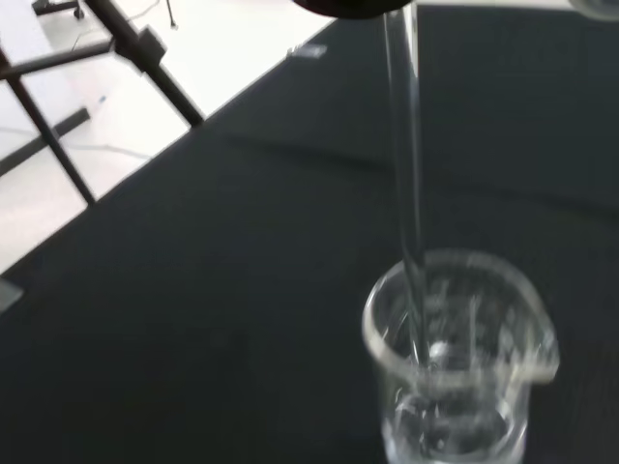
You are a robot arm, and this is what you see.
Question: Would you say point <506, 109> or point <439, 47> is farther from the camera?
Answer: Point <439, 47>

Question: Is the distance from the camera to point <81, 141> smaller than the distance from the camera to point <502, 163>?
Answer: No

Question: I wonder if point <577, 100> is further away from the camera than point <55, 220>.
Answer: No

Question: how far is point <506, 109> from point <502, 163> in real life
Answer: 84 millimeters

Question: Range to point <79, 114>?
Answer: 2338 millimeters

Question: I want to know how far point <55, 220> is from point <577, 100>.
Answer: 1644 millimeters

